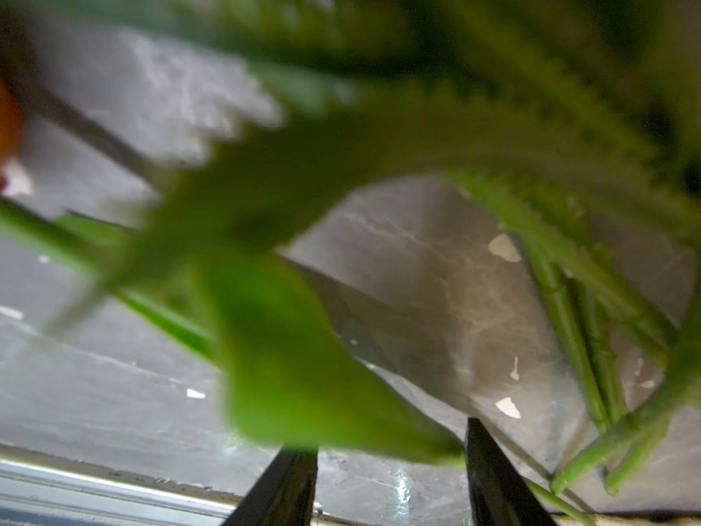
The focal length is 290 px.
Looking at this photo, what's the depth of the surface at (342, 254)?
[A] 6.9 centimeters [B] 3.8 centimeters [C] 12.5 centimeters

A

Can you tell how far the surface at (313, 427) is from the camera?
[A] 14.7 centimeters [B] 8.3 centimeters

B

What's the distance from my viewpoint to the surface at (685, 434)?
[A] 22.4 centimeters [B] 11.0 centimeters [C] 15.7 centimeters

B

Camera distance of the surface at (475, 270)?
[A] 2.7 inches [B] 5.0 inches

A

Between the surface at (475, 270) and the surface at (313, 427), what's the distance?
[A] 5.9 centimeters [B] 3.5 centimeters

A

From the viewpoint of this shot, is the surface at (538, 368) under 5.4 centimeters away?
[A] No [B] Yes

A

